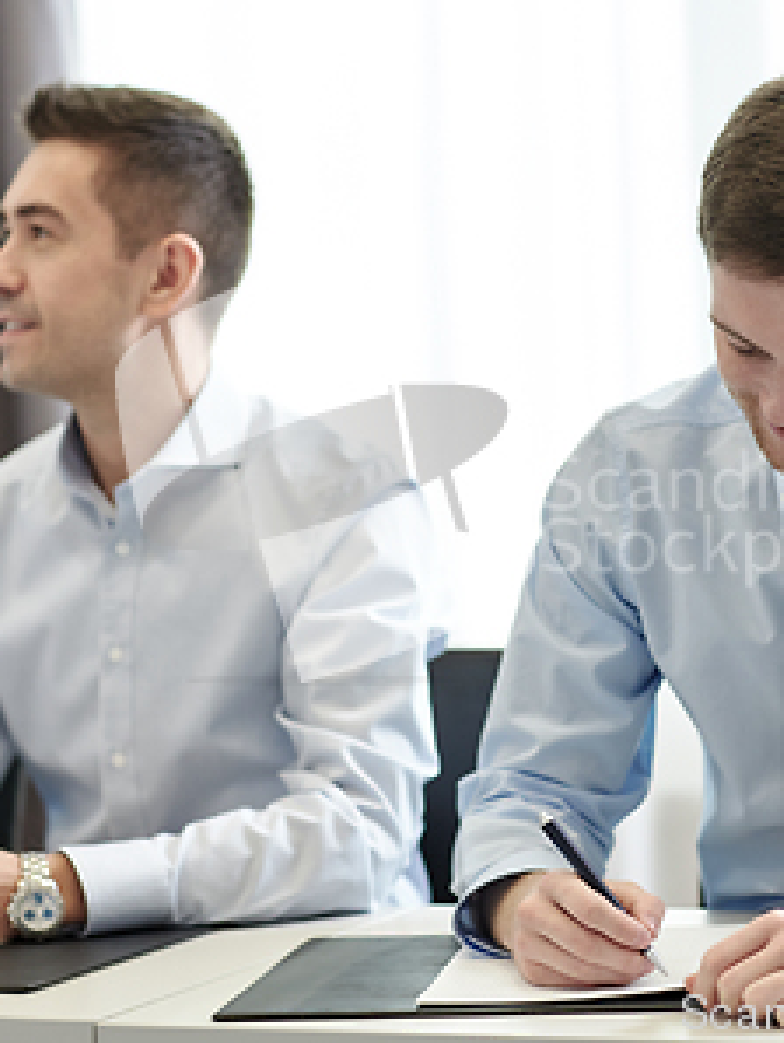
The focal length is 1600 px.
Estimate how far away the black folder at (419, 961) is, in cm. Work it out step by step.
Edge pixels: (227, 1002), (684, 991)
Actual size: about 31.2 cm
Size in the image = sqrt((684 - 227)^2 + (1002 - 991)^2) = 457 px
Distance from the camera = focal length * actual size / size in the image = 1600 * 31.2 / 457 = 109.2 cm
